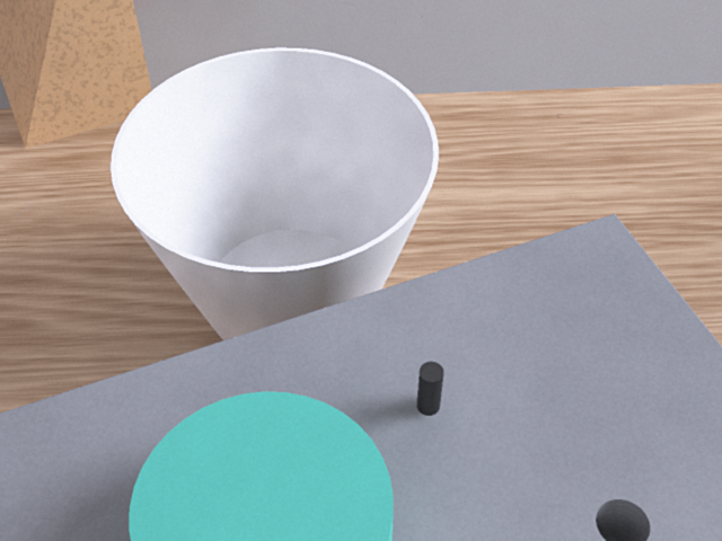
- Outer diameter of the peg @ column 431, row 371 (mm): 4
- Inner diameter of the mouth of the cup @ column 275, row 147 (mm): 81
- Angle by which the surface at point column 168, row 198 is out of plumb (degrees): 16
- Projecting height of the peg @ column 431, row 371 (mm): 11
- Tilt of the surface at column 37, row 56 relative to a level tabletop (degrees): 66
